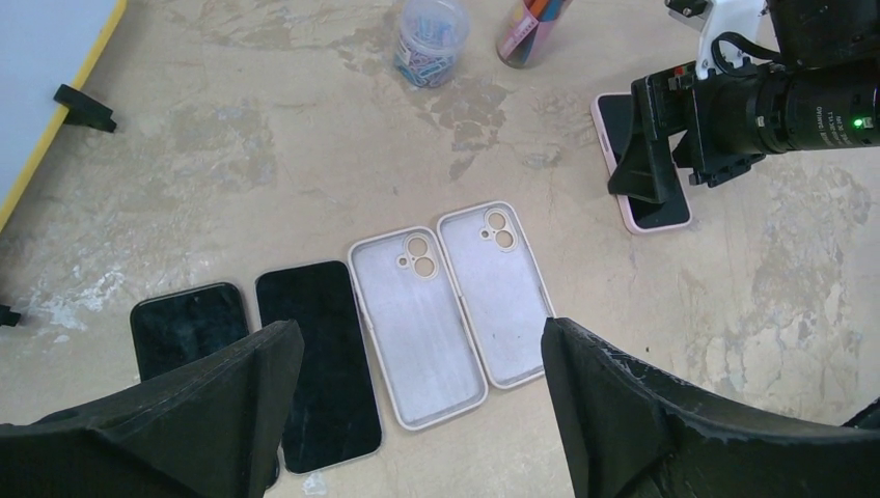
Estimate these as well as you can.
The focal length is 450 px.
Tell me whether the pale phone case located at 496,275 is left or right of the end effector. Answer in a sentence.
In this image, the pale phone case located at 496,275 sits on the gripper's right.

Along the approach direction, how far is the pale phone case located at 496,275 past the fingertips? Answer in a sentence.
To be level with the pale phone case located at 496,275, the gripper must still advance 164 mm.

